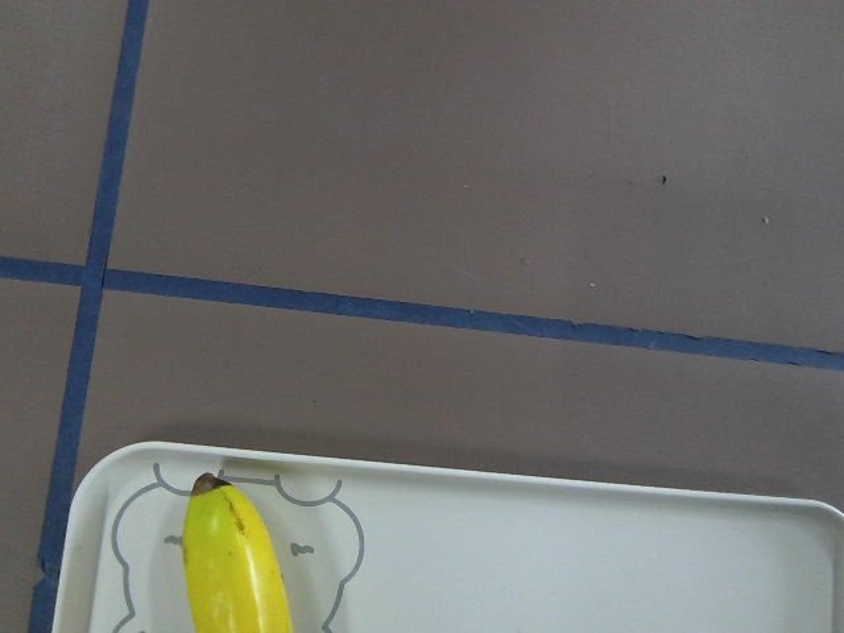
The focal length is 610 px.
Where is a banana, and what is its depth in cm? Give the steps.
Pixel: (235, 586)
Edges: (183, 565), (272, 548)
Size in the image = √((272 - 183)² + (565 - 548)²) = 91 px
Real size ≈ 3.6 cm
Distance from the camera = focal length × real size / size in the image = 610 × 3.6 / 91 = 24.1 cm
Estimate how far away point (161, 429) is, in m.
0.287
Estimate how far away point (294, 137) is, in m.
0.307
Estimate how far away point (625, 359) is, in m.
0.314
